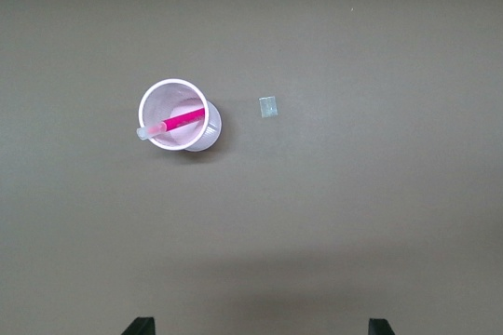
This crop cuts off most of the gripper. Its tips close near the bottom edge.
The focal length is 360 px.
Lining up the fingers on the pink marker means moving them 0.161 metres left and 0.111 metres up.
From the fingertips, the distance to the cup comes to 0.400 metres.
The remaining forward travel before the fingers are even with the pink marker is 0.302 metres.
